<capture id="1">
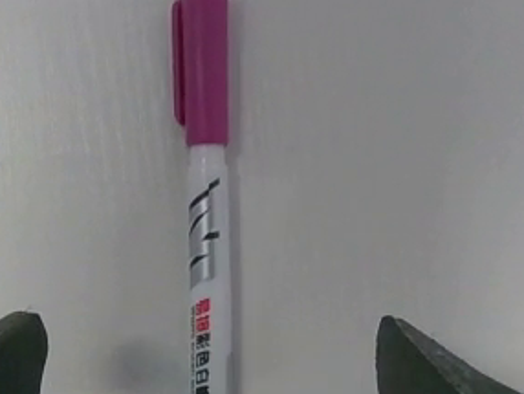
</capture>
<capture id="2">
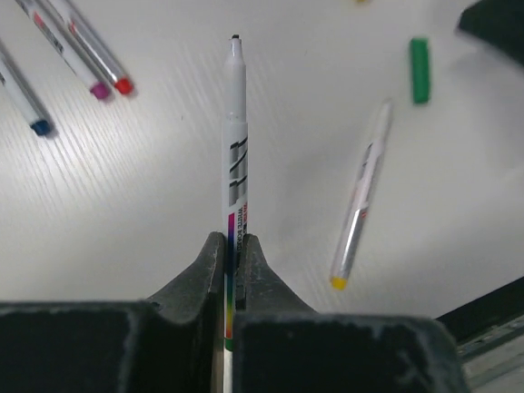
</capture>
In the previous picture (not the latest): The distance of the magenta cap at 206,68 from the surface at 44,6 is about 4.6 cm.
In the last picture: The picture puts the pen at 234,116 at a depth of 13.2 cm.
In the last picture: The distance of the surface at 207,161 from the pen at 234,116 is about 10.4 cm.
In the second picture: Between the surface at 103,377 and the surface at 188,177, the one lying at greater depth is the surface at 188,177.
